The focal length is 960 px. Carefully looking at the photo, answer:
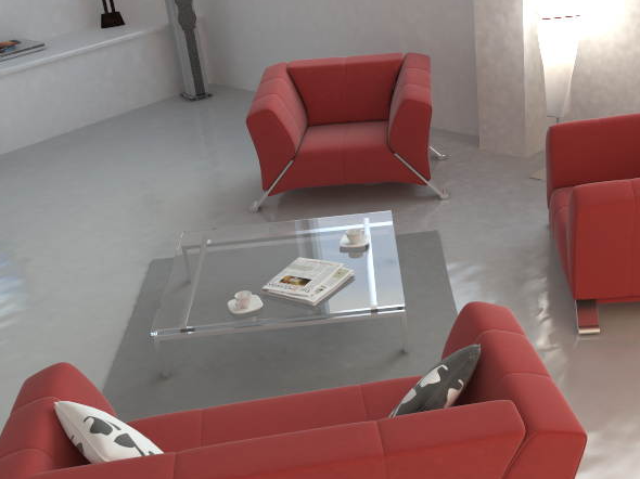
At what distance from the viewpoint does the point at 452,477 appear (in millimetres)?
2749

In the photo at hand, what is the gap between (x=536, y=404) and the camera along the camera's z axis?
2.81m

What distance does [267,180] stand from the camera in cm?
616

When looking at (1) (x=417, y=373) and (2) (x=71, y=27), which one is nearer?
(1) (x=417, y=373)

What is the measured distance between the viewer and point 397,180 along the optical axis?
19.9 ft

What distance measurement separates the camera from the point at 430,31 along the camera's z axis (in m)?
7.07

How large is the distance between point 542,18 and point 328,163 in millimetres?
1569

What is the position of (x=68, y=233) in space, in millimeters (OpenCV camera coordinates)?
(-1598, -34, 6317)

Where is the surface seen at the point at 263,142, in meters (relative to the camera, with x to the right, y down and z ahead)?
(-0.35, -0.60, 6.05)

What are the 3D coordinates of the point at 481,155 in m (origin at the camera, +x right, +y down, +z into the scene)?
(1.14, -0.59, 6.75)

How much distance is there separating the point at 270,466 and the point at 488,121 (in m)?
4.49

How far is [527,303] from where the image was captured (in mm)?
4793

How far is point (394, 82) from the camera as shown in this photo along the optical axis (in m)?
6.51

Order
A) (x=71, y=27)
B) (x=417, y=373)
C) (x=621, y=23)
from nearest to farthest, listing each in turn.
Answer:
1. (x=417, y=373)
2. (x=621, y=23)
3. (x=71, y=27)

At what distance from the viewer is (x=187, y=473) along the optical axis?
8.92 ft

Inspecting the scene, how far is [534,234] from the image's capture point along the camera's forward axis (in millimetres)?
5507

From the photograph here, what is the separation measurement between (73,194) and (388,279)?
10.4 feet

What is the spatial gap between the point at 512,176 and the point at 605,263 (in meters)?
2.01

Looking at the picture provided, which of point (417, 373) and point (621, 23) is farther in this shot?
point (621, 23)

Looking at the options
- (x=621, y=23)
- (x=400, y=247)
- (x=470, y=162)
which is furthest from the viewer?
(x=470, y=162)

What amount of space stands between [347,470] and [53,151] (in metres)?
5.80

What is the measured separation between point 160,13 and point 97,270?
407 cm
